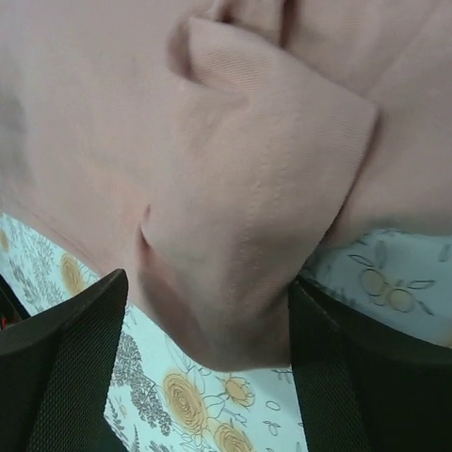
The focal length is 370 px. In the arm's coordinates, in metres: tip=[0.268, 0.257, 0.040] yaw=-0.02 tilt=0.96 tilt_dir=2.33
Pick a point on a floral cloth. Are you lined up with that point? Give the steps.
Floral cloth: pixel (438, 289)
Going straight down, the gripper lands at: (202, 277)
Gap right in the picture ≈ 0.076 m
Gap up in the picture ≈ 0.010 m (measured in the arm's xy plane; from this camera angle, the point appears below the landing spot)
Picture right, in the arm's axes = (cos(yaw), sin(yaw)) = (cos(-0.02), sin(-0.02)) = (1.000, -0.020)
Picture up, in the arm's axes = (-sin(yaw), cos(yaw)) = (0.020, 1.000)
Move = gap right * picture right + gap up * picture up = 0.076 * (1.000, -0.020) + 0.010 * (0.020, 1.000) = (0.076, 0.008) m
Target = tip + move = (0.268, 0.257) + (0.076, 0.008) = (0.344, 0.265) m
Distance to move = sqrt(0.076^2 + 0.008^2) = 0.076 m
Lined up (within 0.02 m)? 0.076 >= 0.02, so no
